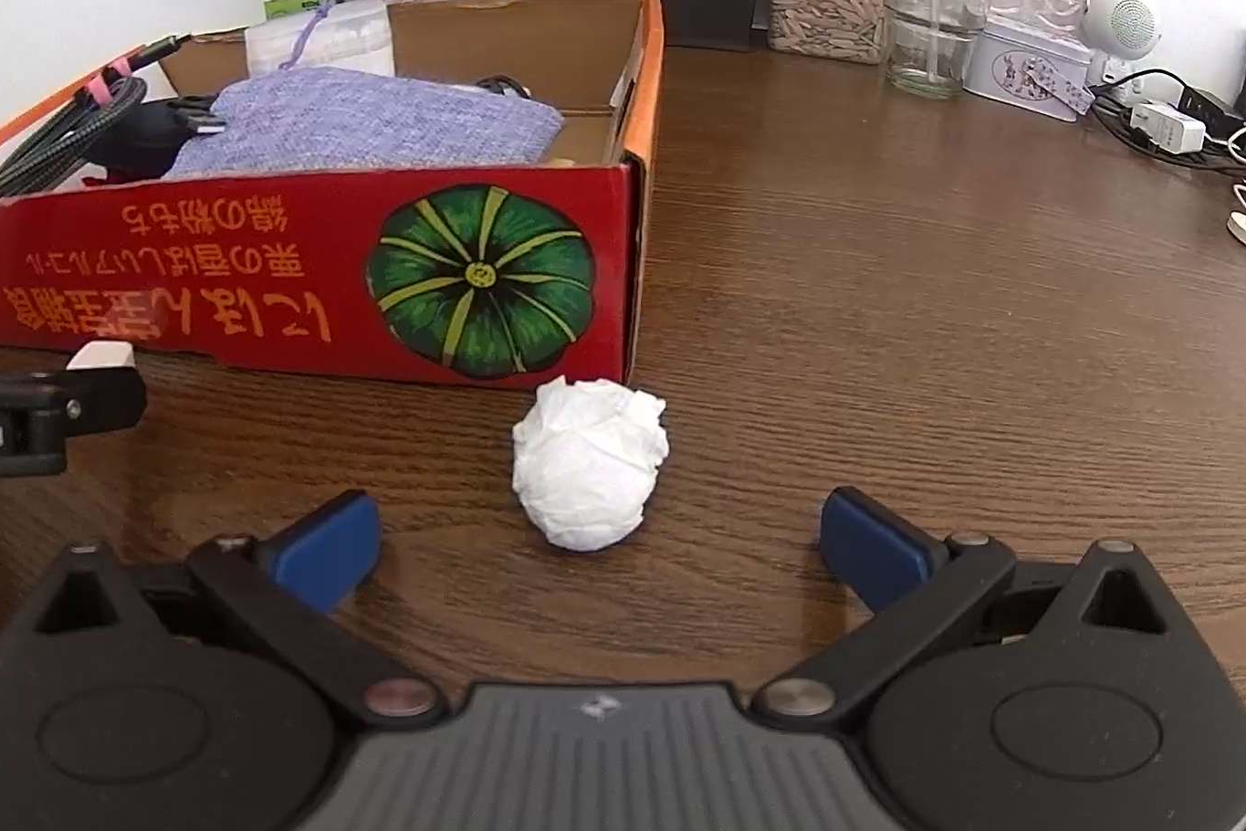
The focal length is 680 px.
Estimate the distance from the camera to the wooden table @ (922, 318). Answer in a sentence.
The depth of the wooden table is 226 mm.
Compute the norm of the vector from the crumpled tissue ball @ (589, 464) to the wooden table @ (922, 318). Reply in plain English.
Straight-line distance, the crumpled tissue ball to the wooden table: 146 mm.
Set the gripper width for the crumpled tissue ball: how wide is it? Answer in a sentence.
The real width of the crumpled tissue ball is roughly 36 mm.
How far into the scene is the crumpled tissue ball, counting from the camera? Answer in a sentence.
From the lens, the crumpled tissue ball is about 148 mm away.
